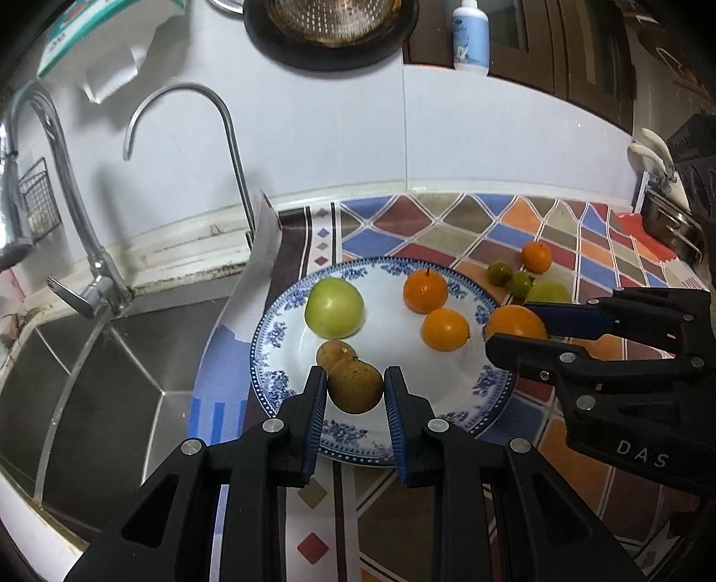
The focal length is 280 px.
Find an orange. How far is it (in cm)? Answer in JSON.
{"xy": [446, 330], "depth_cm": 19.8}
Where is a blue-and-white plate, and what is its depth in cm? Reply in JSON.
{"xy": [466, 391], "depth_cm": 17.6}
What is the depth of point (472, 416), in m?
0.16
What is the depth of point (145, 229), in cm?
36.3
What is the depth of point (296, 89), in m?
0.28
